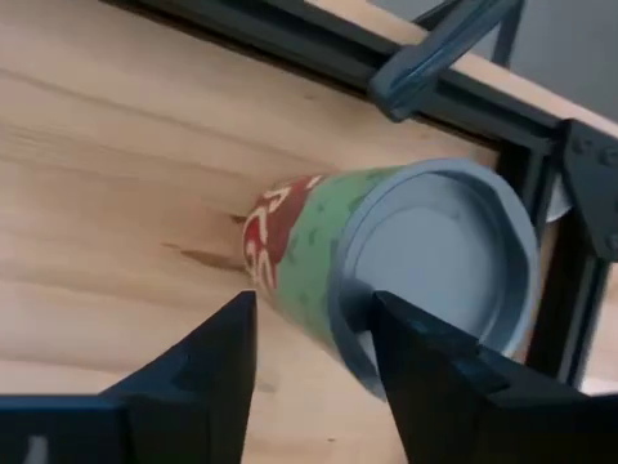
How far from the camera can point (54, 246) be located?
0.15 metres

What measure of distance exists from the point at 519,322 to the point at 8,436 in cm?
13.1

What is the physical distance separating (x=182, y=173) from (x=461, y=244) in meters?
0.11

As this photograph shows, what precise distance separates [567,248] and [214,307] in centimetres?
19.7

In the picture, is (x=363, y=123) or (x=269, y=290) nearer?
(x=269, y=290)

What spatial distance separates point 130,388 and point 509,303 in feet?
0.37

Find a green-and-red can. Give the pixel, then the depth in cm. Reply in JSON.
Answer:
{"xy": [388, 263], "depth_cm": 11.2}

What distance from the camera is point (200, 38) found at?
0.560ft

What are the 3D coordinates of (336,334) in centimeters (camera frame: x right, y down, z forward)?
(0.7, 2.5, 10.5)

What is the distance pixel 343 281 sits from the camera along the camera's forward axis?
0.340 feet

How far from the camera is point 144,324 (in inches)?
6.64

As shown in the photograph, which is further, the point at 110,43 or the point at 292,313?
the point at 110,43

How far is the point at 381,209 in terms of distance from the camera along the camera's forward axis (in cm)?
10.9

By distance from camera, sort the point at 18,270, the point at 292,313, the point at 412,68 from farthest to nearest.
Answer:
the point at 412,68, the point at 18,270, the point at 292,313

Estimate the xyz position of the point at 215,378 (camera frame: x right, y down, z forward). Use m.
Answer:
(-0.014, 0.022, 0.063)

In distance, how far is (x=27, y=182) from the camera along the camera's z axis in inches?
5.82

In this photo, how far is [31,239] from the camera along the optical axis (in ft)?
0.49

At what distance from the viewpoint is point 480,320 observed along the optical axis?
12.8cm
